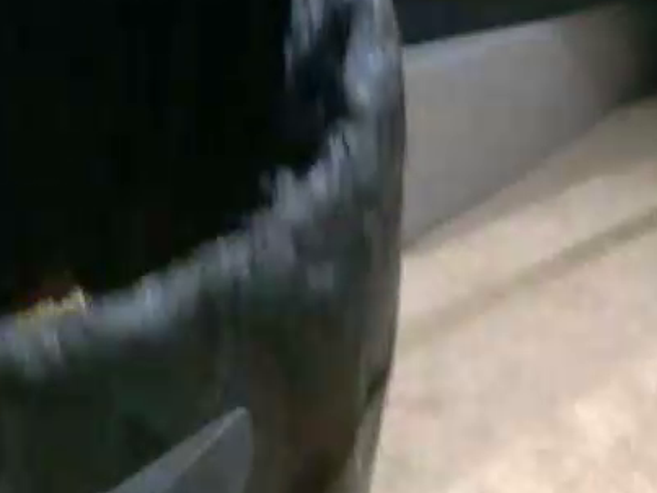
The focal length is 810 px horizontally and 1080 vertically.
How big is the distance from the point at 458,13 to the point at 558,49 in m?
0.248

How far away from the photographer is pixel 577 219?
3.462ft

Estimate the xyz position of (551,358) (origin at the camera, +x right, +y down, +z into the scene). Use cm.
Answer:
(23.2, 8.7, 80.7)

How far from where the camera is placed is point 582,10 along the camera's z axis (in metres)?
1.206

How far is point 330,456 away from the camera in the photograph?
0.274 meters

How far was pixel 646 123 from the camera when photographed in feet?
4.411

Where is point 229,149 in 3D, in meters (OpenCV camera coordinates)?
(-0.042, -0.032, 0.386)

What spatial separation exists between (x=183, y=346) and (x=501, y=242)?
838mm

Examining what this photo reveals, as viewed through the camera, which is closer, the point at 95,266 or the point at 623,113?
the point at 95,266

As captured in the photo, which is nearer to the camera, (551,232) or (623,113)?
(551,232)

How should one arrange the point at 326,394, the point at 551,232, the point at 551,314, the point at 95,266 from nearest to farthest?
the point at 326,394
the point at 95,266
the point at 551,314
the point at 551,232

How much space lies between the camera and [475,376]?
0.792 metres

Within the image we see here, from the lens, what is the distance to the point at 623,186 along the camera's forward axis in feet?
3.723

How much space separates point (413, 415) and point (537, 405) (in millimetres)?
119

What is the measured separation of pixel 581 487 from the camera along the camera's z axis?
64.7cm

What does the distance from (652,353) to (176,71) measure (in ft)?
1.944

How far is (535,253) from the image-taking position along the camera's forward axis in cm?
98.7

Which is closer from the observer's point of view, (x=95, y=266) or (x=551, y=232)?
(x=95, y=266)

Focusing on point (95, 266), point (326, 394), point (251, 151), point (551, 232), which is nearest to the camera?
point (326, 394)

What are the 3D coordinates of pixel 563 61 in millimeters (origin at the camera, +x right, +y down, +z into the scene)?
(357, -213, 1194)

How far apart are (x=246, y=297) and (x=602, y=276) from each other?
2.571ft

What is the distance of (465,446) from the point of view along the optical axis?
70.6 centimetres

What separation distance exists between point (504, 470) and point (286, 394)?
472 mm
